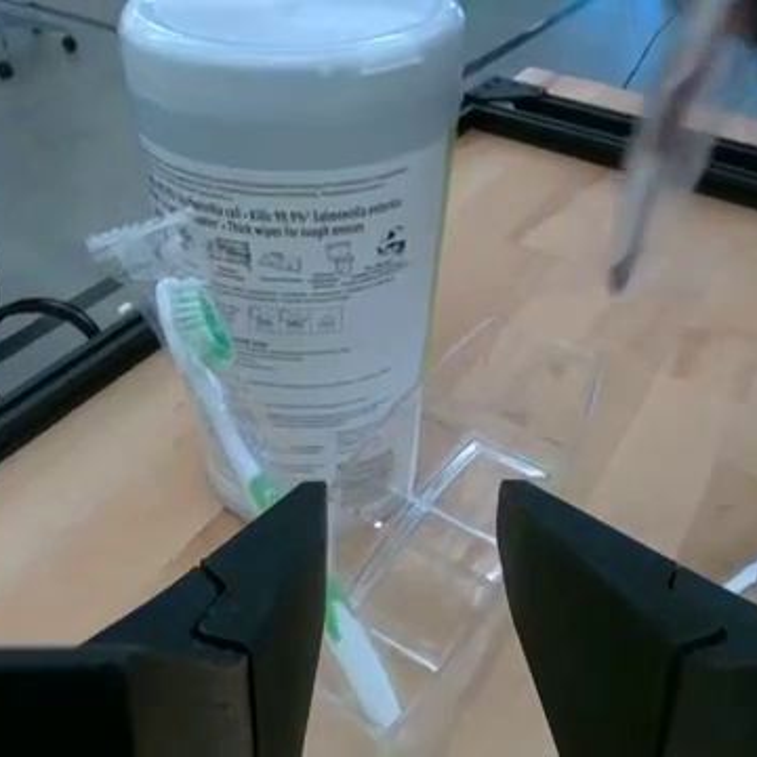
What forward advance puts the fingertips level with the toothbrush near (198, 337)?
A) 0.366 m
B) 0.045 m
C) 0.182 m
D) 0.090 m
D
The toothbrush near (198, 337) sits on which side of the fingers, left or right?
A) right
B) left
B
